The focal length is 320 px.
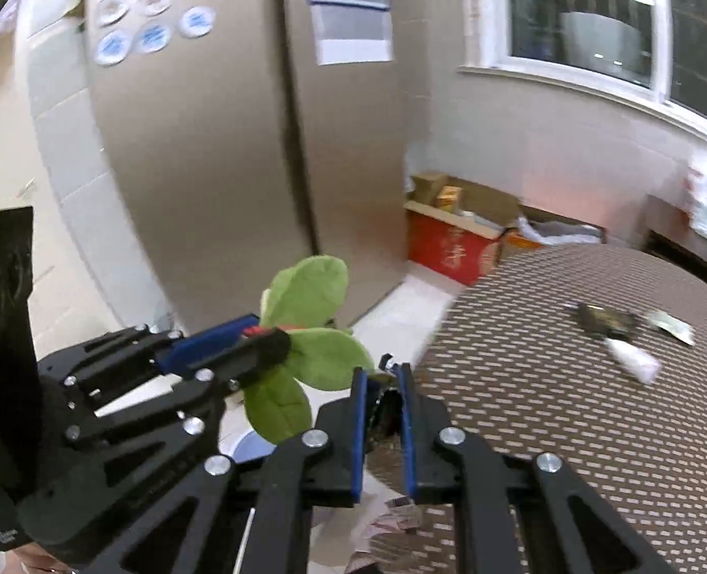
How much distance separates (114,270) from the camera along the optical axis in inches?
43.39

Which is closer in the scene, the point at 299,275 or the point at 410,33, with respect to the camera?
the point at 299,275

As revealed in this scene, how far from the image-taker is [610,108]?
66.5cm

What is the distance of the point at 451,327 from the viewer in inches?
10.53

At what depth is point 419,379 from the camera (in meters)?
0.229

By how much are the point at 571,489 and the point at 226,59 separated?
75.0 centimetres

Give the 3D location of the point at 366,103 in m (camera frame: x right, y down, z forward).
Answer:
(0.028, -0.530, 0.804)

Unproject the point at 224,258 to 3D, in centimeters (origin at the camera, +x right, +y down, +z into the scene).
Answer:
(-31.2, -6.9, 71.8)

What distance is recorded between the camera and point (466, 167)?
4.116 feet

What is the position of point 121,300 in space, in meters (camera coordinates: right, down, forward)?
(-1.076, 0.053, 1.176)

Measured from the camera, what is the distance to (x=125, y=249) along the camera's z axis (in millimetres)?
1106

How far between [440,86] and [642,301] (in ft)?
4.024

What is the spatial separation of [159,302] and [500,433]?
1551mm

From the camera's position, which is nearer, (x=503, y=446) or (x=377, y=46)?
(x=503, y=446)

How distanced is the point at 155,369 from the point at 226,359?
0.154ft

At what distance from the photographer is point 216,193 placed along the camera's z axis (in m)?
0.632

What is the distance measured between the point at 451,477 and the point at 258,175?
739mm

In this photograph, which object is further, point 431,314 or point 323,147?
point 431,314

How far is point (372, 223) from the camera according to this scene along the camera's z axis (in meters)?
1.062

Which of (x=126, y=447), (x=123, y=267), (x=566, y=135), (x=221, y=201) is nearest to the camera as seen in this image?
(x=126, y=447)

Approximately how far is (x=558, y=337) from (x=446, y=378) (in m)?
0.117

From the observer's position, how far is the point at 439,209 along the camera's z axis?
4.060 feet

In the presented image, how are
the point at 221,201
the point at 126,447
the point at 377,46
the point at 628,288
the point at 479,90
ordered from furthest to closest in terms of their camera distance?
the point at 479,90 > the point at 377,46 > the point at 221,201 > the point at 628,288 > the point at 126,447
